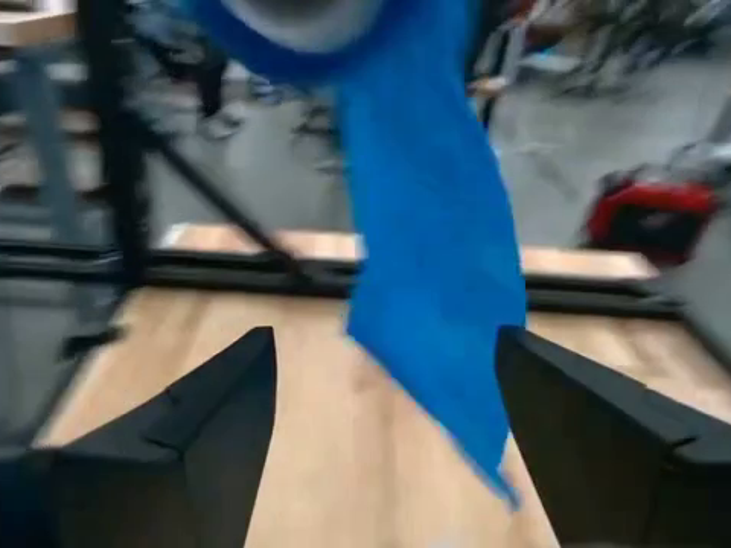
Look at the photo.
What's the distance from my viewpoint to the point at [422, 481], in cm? 44 cm
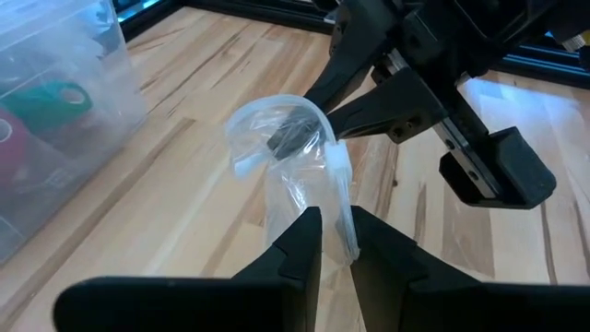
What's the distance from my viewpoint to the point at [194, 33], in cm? 51 cm
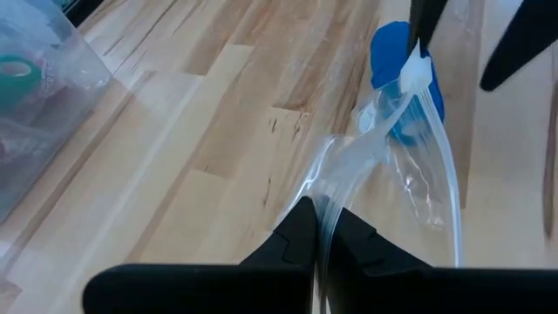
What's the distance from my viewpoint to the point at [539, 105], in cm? 22 cm
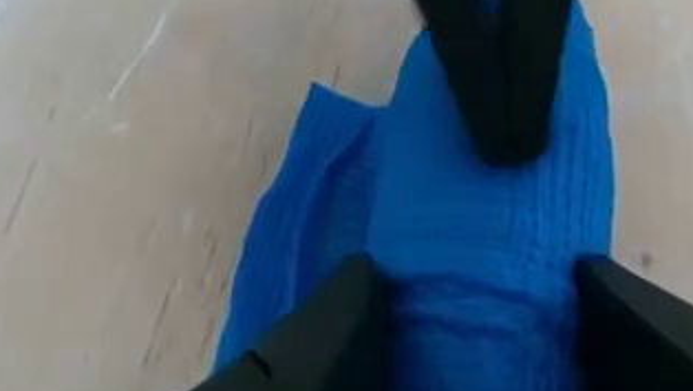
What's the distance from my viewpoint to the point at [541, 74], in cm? 9 cm
